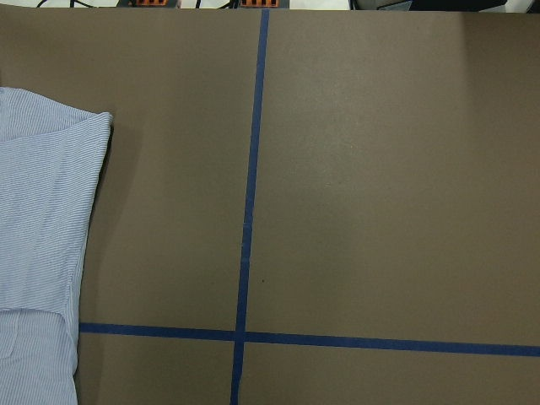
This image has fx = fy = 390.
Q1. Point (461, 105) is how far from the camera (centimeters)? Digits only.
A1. 45.6

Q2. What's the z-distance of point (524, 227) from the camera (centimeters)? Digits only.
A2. 41.8

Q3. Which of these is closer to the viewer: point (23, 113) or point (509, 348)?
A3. point (509, 348)

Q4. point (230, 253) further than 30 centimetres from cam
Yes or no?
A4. Yes.

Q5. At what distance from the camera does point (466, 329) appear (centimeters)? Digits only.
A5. 39.5

